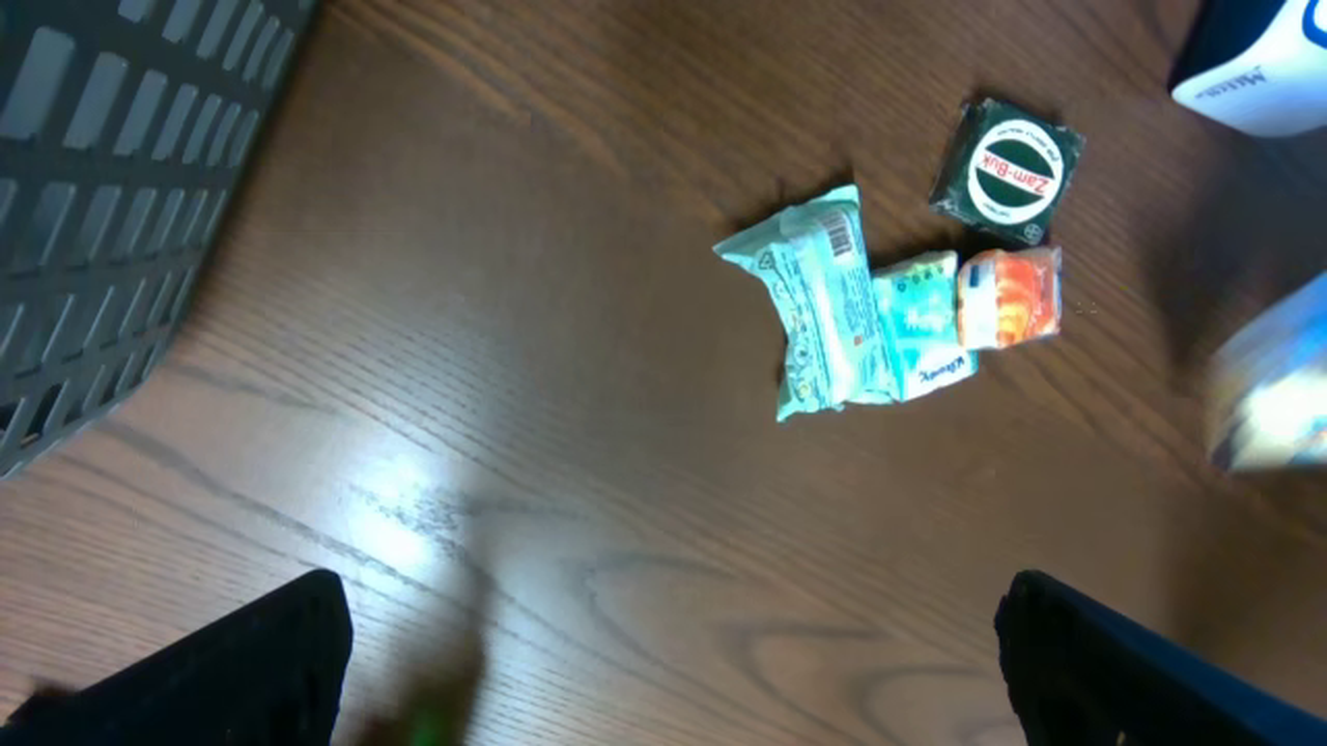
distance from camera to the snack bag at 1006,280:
0.356 metres
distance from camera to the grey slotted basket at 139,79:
0.200 metres
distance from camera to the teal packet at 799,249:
0.345 metres
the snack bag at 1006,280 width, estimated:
0.057 metres
